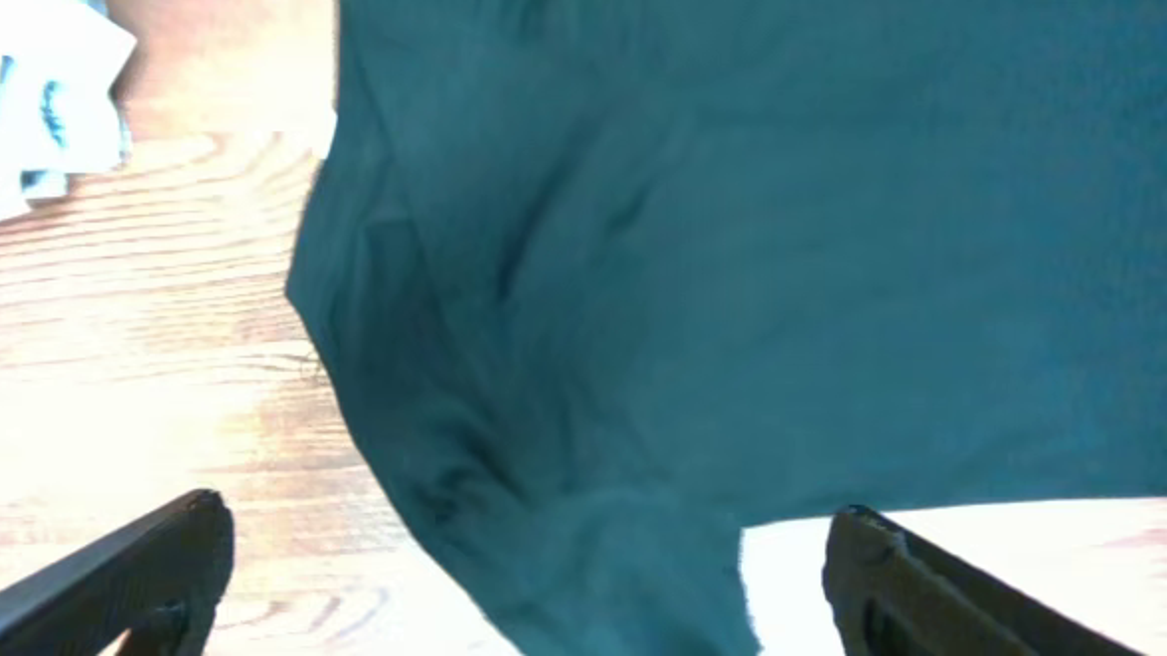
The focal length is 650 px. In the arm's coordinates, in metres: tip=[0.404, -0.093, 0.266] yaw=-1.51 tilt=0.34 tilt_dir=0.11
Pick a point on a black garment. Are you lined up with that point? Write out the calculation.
Black garment: pixel (726, 281)
Spot straight below the gripper: (539, 304)
Gap right in the picture ≈ 0.106 m
Gap up in the picture ≈ 0.015 m
Picture right, in the arm's axes = (cos(yaw), sin(yaw)) = (cos(-1.51), sin(-1.51)) = (0.061, -0.998)
Picture up, in the arm's axes = (-sin(yaw), cos(yaw)) = (0.998, 0.061)
Move = gap right × picture right + gap up × picture up = 0.106 × (0.061, -0.998) + 0.015 × (0.998, 0.061) = (0.021, -0.105) m
Goal = tip + move = (0.404, -0.093) + (0.021, -0.105) = (0.425, -0.198) m
Distance to move = √(0.021² + (-0.105)²) = 0.107 m
Lined up (within 0.02 m)? 0.107 ≥ 0.02, so no
